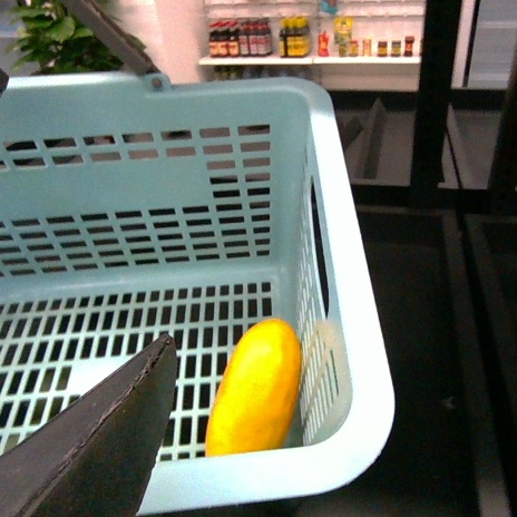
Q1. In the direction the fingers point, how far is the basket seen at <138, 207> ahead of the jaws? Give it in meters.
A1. around 0.277 meters

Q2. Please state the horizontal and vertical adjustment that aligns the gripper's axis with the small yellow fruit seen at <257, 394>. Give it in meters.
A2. 0.048 meters left; 0.146 meters down

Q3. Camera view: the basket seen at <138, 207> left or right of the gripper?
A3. left

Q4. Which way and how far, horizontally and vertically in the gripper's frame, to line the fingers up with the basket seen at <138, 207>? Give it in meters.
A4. 0.167 meters left; 0.087 meters down

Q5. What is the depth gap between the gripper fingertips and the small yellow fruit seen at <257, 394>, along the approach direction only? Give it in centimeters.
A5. around 12.1 centimeters

